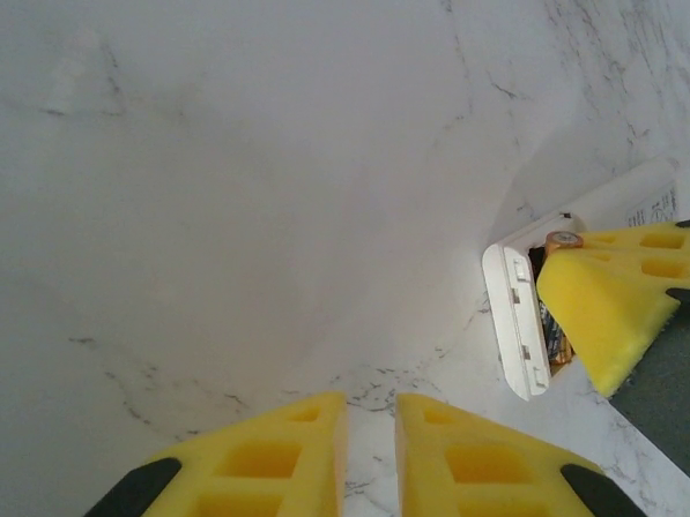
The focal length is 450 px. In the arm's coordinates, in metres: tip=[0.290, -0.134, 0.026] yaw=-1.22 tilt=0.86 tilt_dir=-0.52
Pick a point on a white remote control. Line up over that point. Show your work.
White remote control: at (519, 302)
Going straight down, the gripper lands at: (322, 397)
Gap right in the image ≈ 0.068 m
Gap up in the image ≈ 0.021 m
Image right, in the arm's axes = (cos(yaw), sin(yaw)) = (cos(-1.22), sin(-1.22)) = (0.344, -0.939)
Image up, in the arm's axes = (-sin(yaw), cos(yaw)) = (0.939, 0.344)
Move = gap right × image right + gap up × image up = 0.068 × (0.344, -0.939) + 0.021 × (0.939, 0.344) = (0.043, -0.057) m
New position = tip + move = (0.290, -0.134) + (0.043, -0.057) = (0.333, -0.191) m
Distance to move = √(0.043² + (-0.057)²) = 0.071 m
Lined up before the move (within 0.02 m)? 0.071 ≥ 0.02, so no
